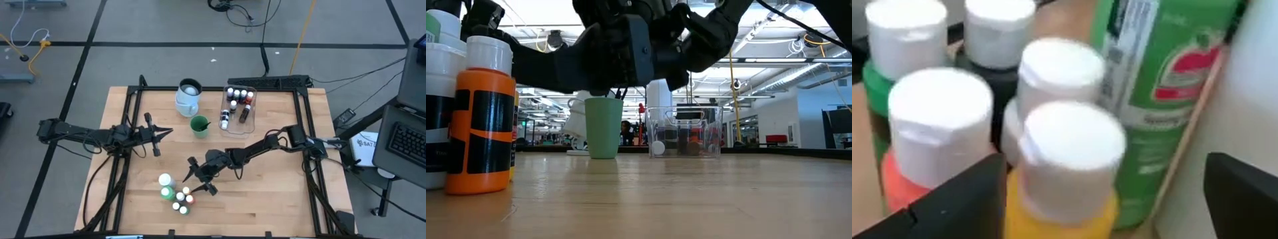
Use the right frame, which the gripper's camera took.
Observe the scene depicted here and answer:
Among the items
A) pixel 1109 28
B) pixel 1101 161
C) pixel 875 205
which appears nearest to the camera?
pixel 1101 161

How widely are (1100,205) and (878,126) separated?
9.3 cm

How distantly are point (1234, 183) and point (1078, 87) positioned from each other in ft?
0.177

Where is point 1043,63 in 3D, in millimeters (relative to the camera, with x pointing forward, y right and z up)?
(134, -7, 17)

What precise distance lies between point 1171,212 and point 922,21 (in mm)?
131

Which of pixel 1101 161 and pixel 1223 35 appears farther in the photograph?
pixel 1223 35

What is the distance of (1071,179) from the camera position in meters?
0.104

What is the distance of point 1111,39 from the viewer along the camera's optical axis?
6.02 inches

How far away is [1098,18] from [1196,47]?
0.037m

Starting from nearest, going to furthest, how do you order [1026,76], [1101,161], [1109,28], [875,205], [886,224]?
[886,224], [1101,161], [1026,76], [1109,28], [875,205]

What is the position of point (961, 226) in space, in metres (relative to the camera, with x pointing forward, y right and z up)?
(0.074, -0.017, -0.018)

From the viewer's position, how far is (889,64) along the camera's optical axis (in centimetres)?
14.6

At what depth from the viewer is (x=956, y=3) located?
209.7 cm

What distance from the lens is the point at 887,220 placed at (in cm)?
7.1

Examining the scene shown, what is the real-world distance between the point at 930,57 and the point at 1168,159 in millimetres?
104

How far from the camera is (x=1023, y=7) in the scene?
0.527ft

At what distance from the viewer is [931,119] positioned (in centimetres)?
10.9

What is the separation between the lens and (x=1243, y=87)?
5.81 inches

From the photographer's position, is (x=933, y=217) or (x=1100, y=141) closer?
(x=933, y=217)

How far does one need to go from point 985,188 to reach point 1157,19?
0.274ft

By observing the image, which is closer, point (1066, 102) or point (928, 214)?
point (928, 214)

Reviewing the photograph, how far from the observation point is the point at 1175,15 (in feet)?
0.451

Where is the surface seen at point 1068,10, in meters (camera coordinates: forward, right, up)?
(0.386, 0.003, 0.098)
